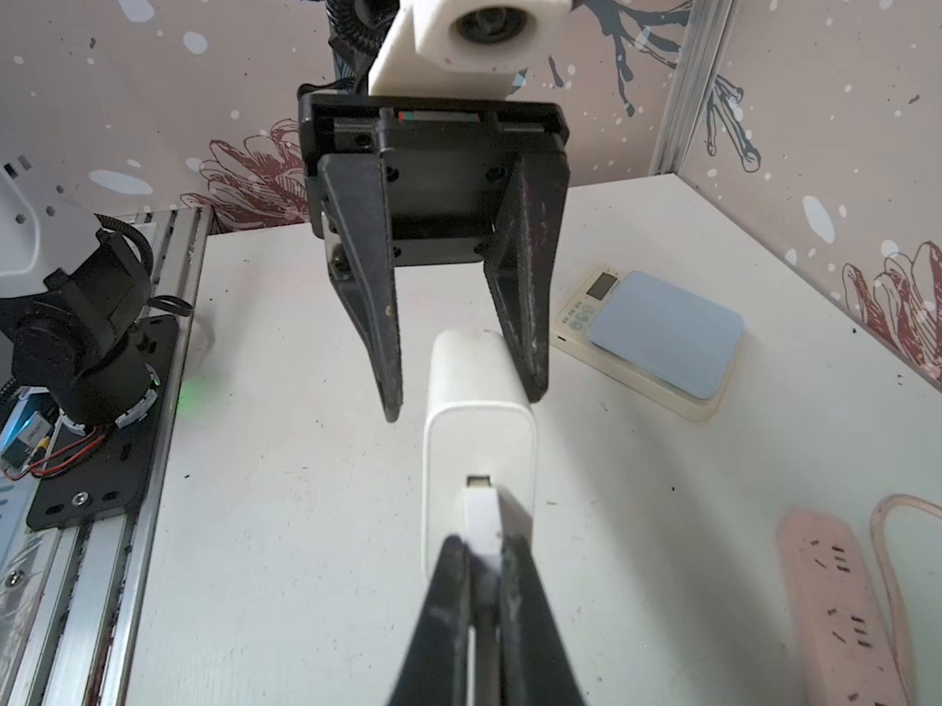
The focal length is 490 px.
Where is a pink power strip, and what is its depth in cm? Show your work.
Location: (847, 659)
Endpoints: (794, 626), (878, 610)
Apparent size = √((878 - 794)² + (626 - 610)²) = 86 px
True size ≈ 5.2 cm
Depth = focal length × true size / apparent size = 490 × 5.2 / 86 = 29.6 cm
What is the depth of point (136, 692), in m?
0.29
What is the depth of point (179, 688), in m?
0.29
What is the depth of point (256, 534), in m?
0.35
